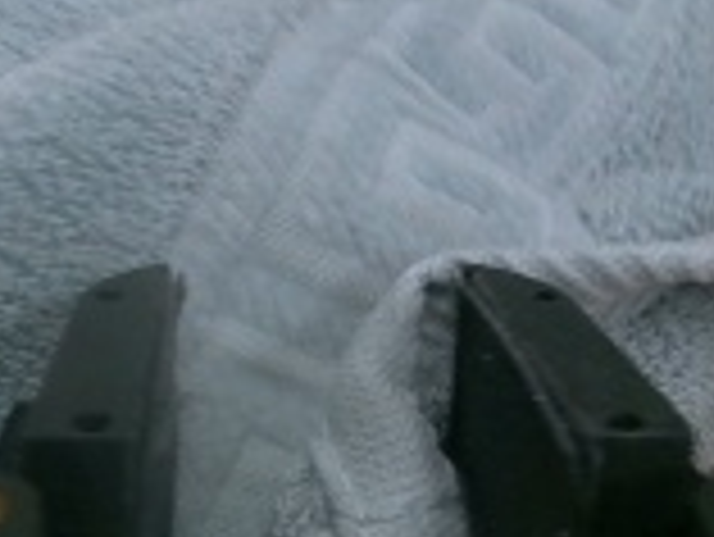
What depth would a depth sensor at the camera report for the surface at (461, 316)? (Unit: centimeters) Number only.
=> 10.5
closest to cam between the surface at (611, 211) and the surface at (584, 348)?
=> surface at (584, 348)
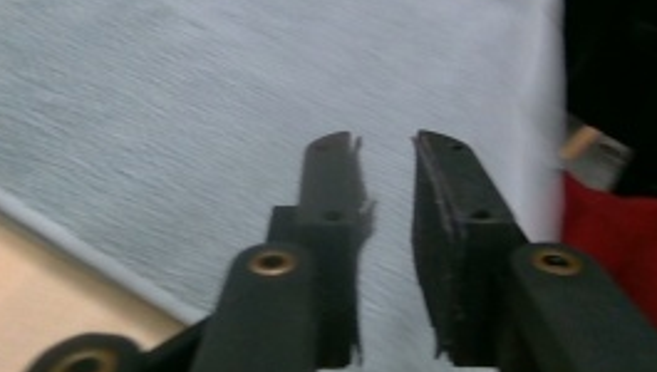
What depth would a depth sensor at the camera report for the surface at (370, 11)? (Unit: centimeters) Number only.
=> 32.1
closest to cam between the surface at (16, 125) and the surface at (400, 204)?
=> surface at (16, 125)
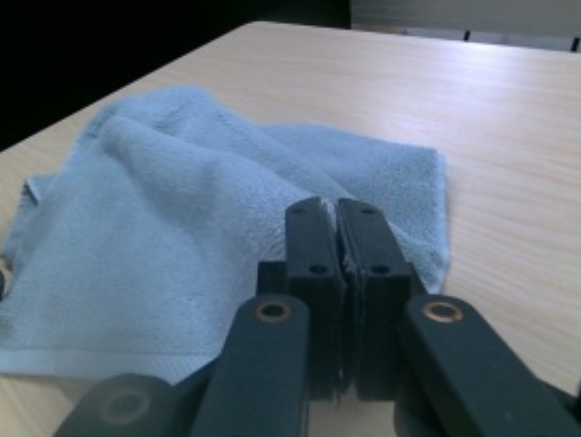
What depth would a depth sensor at the camera report for the surface at (15, 271)? (Unit: centimeters) Number only.
=> 31.0
closest to cam between the surface at (313, 86) and the surface at (328, 337)?
=> surface at (328, 337)
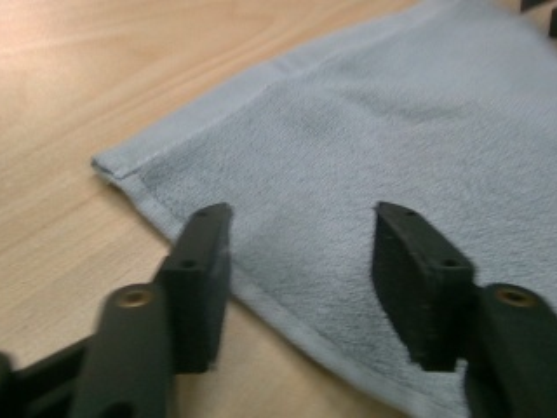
What depth would a depth sensor at the camera report for the surface at (314, 216)? (Unit: centimeters) Number only.
=> 13.6
closest to cam between the surface at (169, 298) and the surface at (549, 154)?
=> surface at (169, 298)
